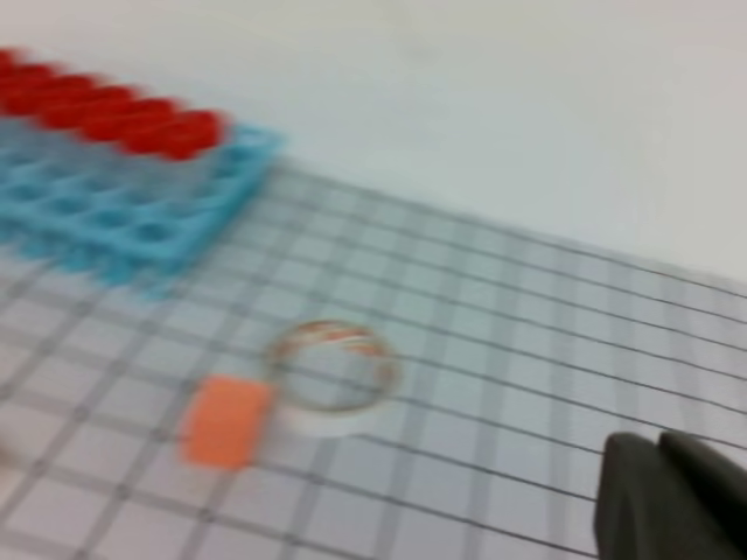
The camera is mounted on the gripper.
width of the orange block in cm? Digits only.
4.0
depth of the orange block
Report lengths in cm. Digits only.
38.7
